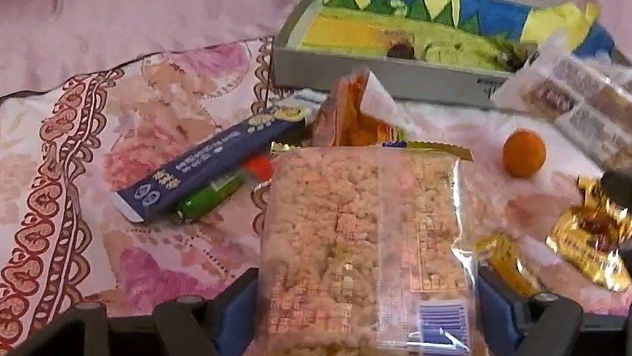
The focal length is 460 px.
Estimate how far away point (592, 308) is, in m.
0.236
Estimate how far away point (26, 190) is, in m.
0.263
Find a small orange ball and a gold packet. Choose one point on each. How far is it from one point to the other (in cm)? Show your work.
Small orange ball: pixel (526, 146), depth ≈ 32.0 cm
Gold packet: pixel (588, 234), depth ≈ 28.1 cm
Offset across the image ≈ 6.8 cm
Depth offset = 32.0 - 28.1 = 3.9 cm
Distance = √(offset across the image² + depth offset²) = √(6.8² + 3.9²) = 7.8 cm
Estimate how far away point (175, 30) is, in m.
0.449
